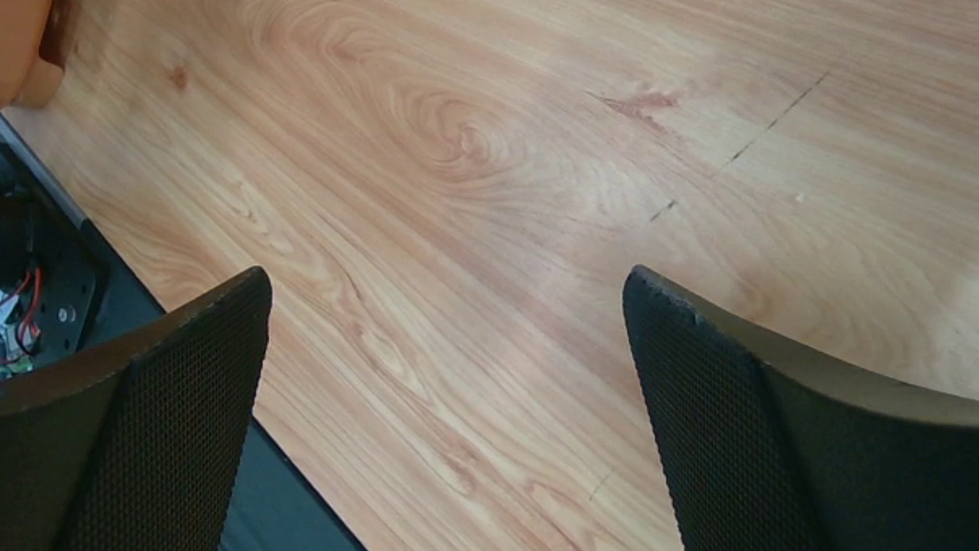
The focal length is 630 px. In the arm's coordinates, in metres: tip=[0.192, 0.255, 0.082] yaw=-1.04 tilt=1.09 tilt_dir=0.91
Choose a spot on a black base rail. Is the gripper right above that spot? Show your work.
Black base rail: pixel (39, 274)
Spot straight below the gripper: (573, 285)
Error right in the image ≈ -0.369 m
Error up in the image ≈ 0.002 m
Image right, in the arm's axes = (cos(yaw), sin(yaw)) = (cos(-1.04), sin(-1.04)) = (0.506, -0.862)
Image up, in the arm's axes = (-sin(yaw), cos(yaw)) = (0.862, 0.506)
Move = error right * image right + error up * image up = -0.369 * (0.506, -0.862) + 0.002 * (0.862, 0.506) = (-0.185, 0.319) m
Target = tip + move = (0.192, 0.255) + (-0.185, 0.319) = (0.007, 0.574) m
Length of the move = sqrt((-0.185)^2 + 0.319^2) = 0.369 m
Lined up (within 0.02 m)? 0.369 >= 0.02, so no
